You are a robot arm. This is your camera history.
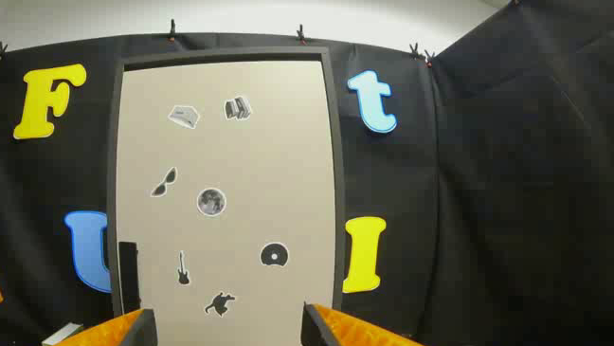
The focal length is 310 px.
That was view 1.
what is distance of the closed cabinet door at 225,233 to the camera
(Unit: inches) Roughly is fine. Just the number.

17

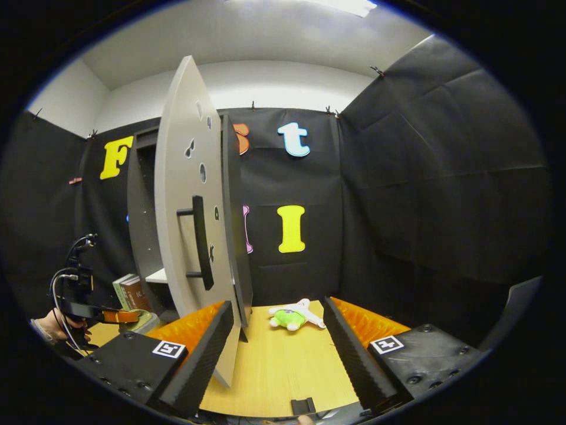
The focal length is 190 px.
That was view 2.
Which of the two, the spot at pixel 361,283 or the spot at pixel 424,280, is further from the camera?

spot at pixel 361,283

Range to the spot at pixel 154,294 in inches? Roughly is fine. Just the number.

22

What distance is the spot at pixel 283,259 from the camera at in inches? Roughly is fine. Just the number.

44

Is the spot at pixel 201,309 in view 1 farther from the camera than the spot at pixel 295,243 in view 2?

Nope

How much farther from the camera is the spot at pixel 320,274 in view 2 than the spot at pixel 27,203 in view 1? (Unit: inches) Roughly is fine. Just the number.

19

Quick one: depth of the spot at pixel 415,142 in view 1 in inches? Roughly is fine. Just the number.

45

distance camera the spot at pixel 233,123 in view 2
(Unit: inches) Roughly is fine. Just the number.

40

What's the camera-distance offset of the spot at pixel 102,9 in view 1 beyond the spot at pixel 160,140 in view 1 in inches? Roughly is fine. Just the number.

20

